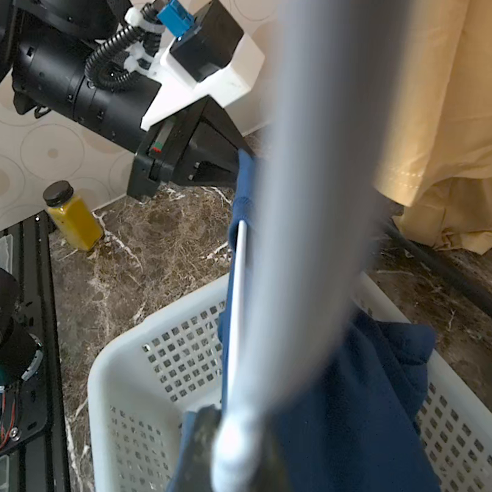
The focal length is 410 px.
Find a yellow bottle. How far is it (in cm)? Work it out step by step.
Pixel: (68, 211)
Opposite edges: (50, 185), (92, 246)
Size in the image = sqrt((92 - 50)^2 + (246 - 185)^2) = 74 px
Physical size ≈ 11.1 cm
Distance from the camera = focal length * physical size / size in the image = 410 * 11.1 / 74 = 61.5 cm
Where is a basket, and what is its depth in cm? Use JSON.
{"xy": [157, 370], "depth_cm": 41.1}
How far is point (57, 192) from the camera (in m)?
0.606
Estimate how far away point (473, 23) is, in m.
0.197
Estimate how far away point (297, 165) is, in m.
0.064
